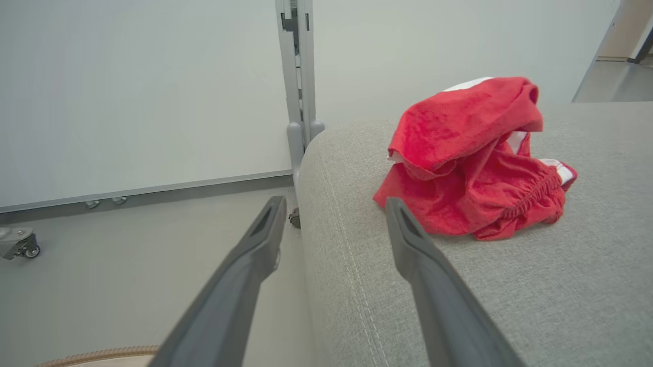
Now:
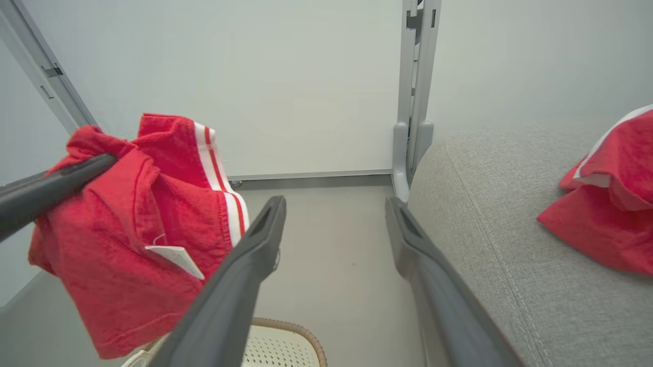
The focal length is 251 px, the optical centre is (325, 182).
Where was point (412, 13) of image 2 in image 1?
[286, 15]
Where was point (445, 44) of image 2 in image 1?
[322, 47]
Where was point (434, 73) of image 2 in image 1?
[316, 74]
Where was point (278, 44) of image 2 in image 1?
[146, 40]
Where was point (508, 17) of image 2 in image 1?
[372, 25]
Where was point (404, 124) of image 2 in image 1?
[296, 125]
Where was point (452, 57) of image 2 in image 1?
[330, 60]
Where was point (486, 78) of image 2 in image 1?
[362, 80]
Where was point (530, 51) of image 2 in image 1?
[394, 56]
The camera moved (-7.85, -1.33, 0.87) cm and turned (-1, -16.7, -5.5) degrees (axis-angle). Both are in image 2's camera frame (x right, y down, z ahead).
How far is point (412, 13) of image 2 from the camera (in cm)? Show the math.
In image 1: (286, 15)
Lens distortion: small
Corrected for the turn = (286, 15) rotated by (1, 16.7, 5.5) degrees = (376, 8)
Shift in x = 376 - 412 = -36 px
Pixels from centre = 376 - 325 = 51 px
Depth = (focal length * move right - pixels from centre * move ahead) / shift = (251 * (-7.85) - 51 * 0.87) / (-36) = (-1970.35 - 44.37) / (-36) = -2014.72 / (-36) = 56.0 cm
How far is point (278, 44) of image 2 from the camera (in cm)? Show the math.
In image 1: (146, 40)
Lens distortion: too large to triangulate
Depth by eye: about 61.2 cm
